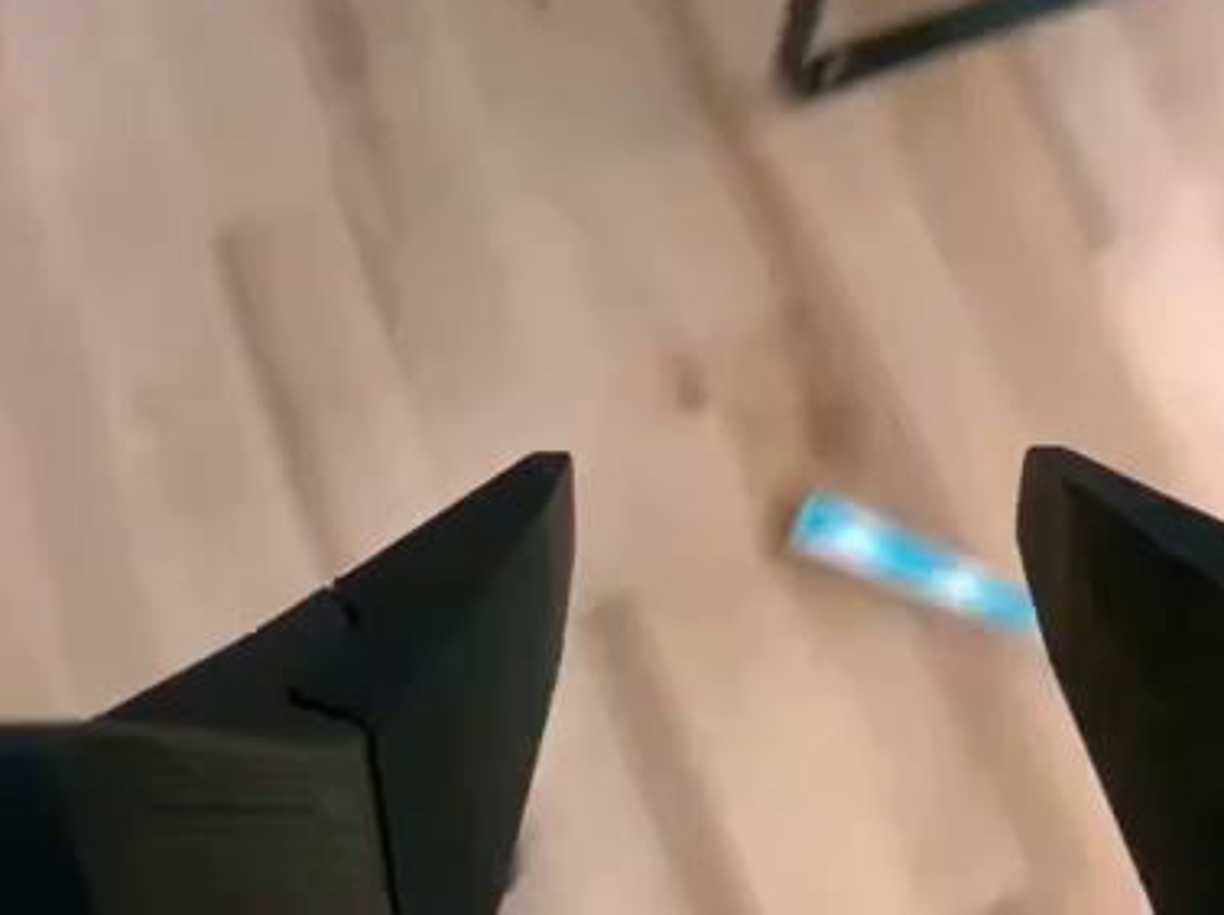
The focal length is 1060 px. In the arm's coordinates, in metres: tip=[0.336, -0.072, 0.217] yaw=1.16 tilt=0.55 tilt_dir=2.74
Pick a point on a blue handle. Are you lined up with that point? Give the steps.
Blue handle: pixel (917, 566)
Spot straight below the gripper: (755, 525)
Error right in the picture ≈ 0.050 m
Error up in the picture ≈ -0.012 m
Picture right, in the arm's axes = (cos(yaw), sin(yaw)) = (cos(1.16), sin(1.16)) = (0.399, 0.917)
Picture up, in the arm's axes = (-sin(yaw), cos(yaw)) = (-0.917, 0.399)
Move = error right · picture right + error up · picture up = 0.050 · (0.399, 0.917) + (-0.012) · (-0.917, 0.399) = (0.031, 0.041) m
Target = tip + move = (0.336, -0.072) + (0.031, 0.041) = (0.367, -0.031) m
Distance to move = √(0.031² + 0.041²) = 0.051 m
Lined up (within 0.02 m)? 0.051 ≥ 0.02, so no
